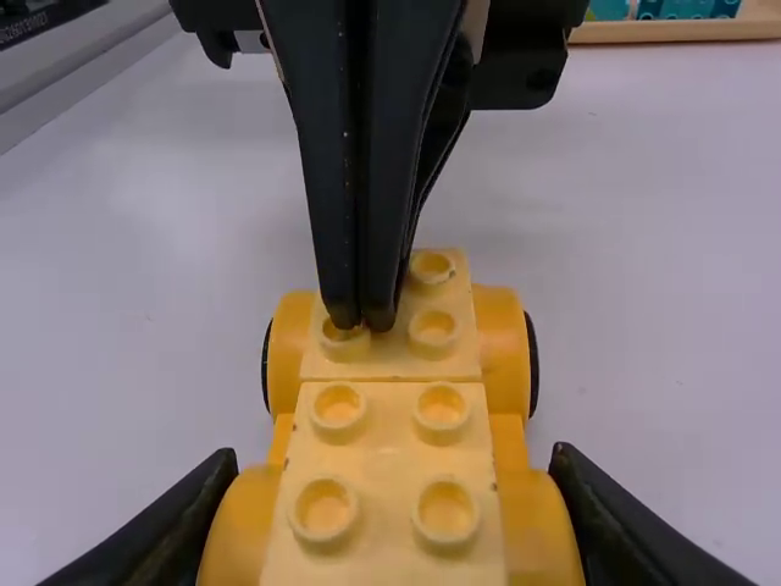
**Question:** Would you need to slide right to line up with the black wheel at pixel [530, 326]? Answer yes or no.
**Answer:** yes

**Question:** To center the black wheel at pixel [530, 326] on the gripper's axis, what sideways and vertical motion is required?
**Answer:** It's 30 millimeters to the right and 21 millimeters up.

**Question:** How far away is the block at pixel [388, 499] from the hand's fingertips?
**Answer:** About 31 millimeters.

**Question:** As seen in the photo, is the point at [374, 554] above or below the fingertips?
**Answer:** The point at [374, 554] appears below the fingertips in the photo.

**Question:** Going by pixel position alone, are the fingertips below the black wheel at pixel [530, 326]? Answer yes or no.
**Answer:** Yes.

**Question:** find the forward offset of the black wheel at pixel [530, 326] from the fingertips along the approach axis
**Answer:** Looks like 23 millimeters.

